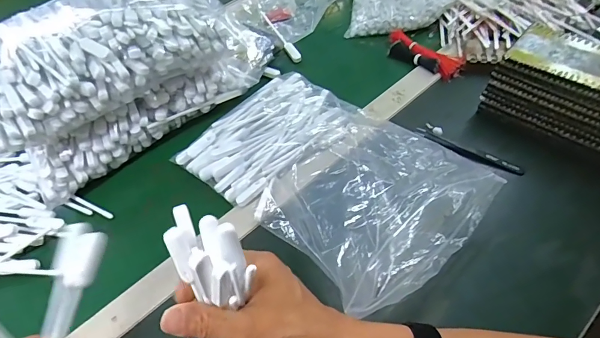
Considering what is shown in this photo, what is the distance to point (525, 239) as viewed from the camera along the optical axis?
0.415 m

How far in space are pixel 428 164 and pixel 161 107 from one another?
0.344 m

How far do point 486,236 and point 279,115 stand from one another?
0.946 ft

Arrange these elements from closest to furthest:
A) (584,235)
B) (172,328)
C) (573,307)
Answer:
(172,328)
(573,307)
(584,235)

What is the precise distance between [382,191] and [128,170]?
35.9 cm

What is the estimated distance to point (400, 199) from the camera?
336 mm

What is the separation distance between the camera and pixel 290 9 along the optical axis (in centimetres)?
71.3

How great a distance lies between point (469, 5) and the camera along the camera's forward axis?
0.596 meters

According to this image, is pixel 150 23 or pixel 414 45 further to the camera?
pixel 414 45

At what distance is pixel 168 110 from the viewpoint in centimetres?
53.2

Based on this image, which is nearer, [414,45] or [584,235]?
[584,235]

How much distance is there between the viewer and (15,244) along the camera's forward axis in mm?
454

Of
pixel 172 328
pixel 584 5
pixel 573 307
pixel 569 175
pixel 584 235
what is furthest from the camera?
pixel 584 5

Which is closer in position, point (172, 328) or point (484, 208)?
point (172, 328)

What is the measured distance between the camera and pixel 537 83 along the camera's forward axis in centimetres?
44.5

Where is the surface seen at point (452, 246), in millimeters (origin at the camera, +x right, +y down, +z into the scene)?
(157, 80, 396)

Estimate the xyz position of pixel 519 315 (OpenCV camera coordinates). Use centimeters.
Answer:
(21.2, 14.2, 37.4)

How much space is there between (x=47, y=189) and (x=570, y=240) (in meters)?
0.594

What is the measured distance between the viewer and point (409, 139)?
0.435 meters

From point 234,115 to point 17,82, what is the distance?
239 mm

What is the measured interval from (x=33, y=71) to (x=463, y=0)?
23.50 inches

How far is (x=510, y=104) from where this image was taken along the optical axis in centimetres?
47.6

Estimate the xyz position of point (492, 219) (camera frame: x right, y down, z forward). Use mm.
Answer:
(212, 55, 424)
